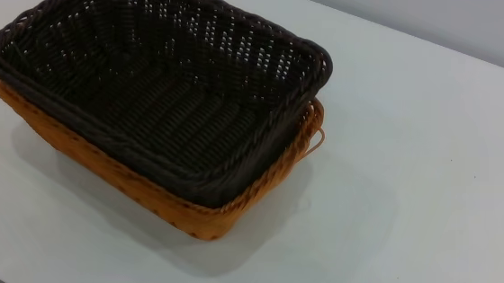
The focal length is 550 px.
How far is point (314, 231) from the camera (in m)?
0.57
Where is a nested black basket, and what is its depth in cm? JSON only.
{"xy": [157, 84], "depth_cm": 66.3}
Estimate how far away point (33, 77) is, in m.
0.59
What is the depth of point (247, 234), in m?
0.56
